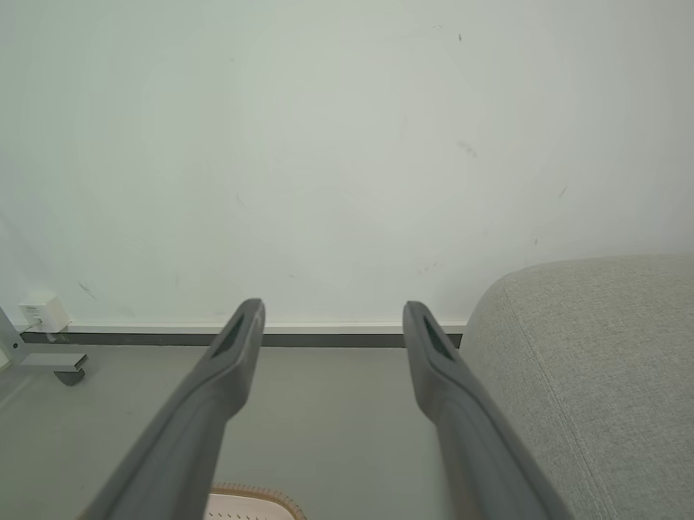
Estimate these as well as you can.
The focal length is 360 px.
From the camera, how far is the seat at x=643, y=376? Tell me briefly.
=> Roughly 25.4 centimetres.
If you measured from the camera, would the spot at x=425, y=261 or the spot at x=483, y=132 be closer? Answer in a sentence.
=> The spot at x=483, y=132 is nearer.
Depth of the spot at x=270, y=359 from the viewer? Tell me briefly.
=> Somewhere near 82.4 centimetres.
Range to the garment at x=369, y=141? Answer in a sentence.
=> I can't spot any garment.
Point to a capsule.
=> The camera can't see the capsule from here.
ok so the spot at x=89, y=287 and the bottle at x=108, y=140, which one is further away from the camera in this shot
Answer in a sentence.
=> I can't answer that: there isn't a bottle in the photo.
